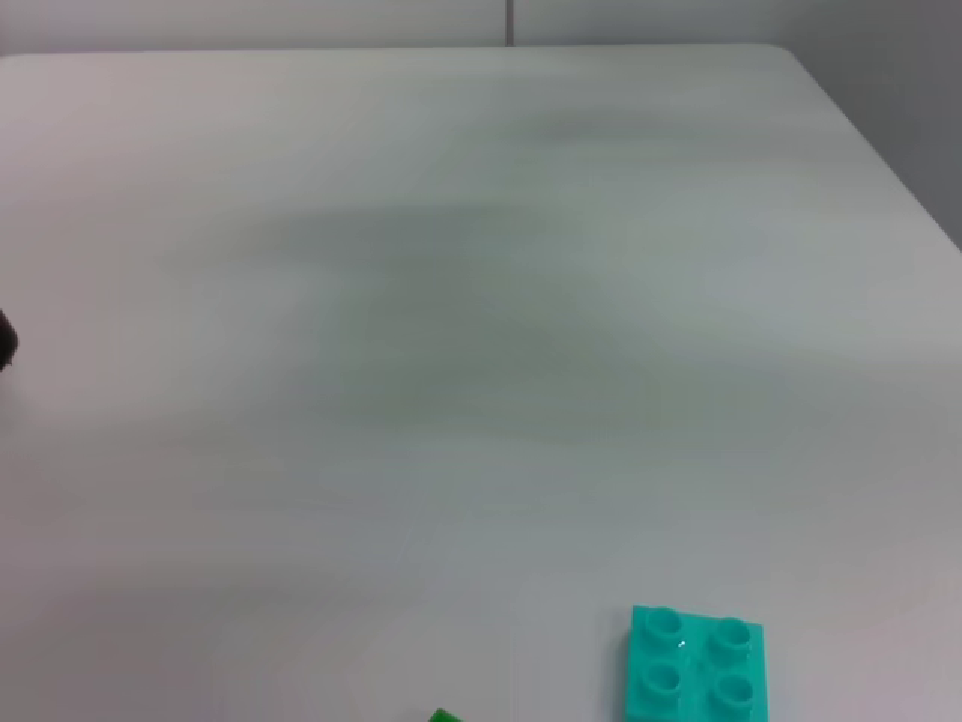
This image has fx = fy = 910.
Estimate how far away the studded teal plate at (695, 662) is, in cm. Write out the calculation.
Physical size ~ 3.2 cm
Edge pixels: (626, 663), (764, 663)
Size in pixels = 764 - 626 = 138 px
Distance = focal length * physical size / size in pixels = 910 * 3.2 / 138 = 21.1 cm
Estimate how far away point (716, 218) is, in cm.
42.9
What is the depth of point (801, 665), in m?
0.23
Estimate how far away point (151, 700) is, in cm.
22.4
